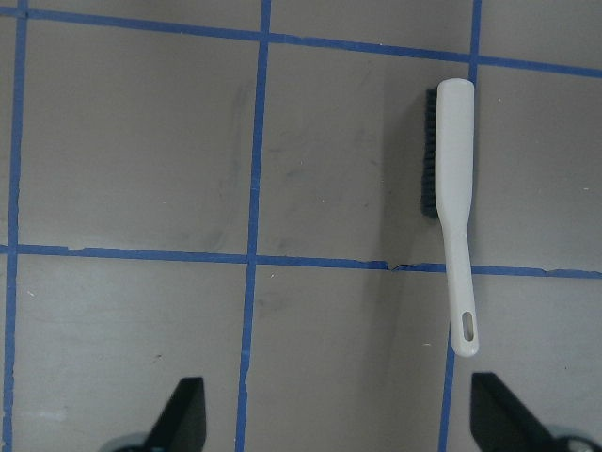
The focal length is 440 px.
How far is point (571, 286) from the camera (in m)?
0.522
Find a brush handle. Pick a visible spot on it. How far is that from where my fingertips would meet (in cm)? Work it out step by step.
Where the fingertips would meet: at (335, 385), depth: about 16.0 cm
Brush handle: at (454, 134), depth: about 43.9 cm
Forward = object depth - fingertip depth = 43.9 - 16.0 = 27.9 cm
Right of the fingertips: about 14.1 cm
Down from the fingertips: about -15.2 cm
Straight-line distance = sqrt(forward^2 + right^2 + down^2) = sqrt(27.9^2 + 14.1^2 + (-15.2)^2) = 34.8 cm
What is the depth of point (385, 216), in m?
0.488
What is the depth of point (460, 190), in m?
0.442
